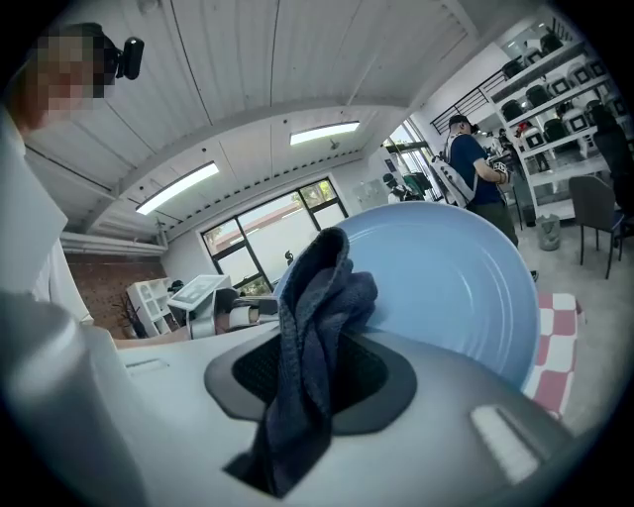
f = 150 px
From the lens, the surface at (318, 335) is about 0.08 metres away.
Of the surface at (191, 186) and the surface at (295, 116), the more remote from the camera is the surface at (191, 186).
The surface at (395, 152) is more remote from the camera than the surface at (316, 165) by 0.85 metres.
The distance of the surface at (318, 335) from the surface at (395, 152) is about 6.23 metres.
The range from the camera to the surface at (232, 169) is 2.28 metres.
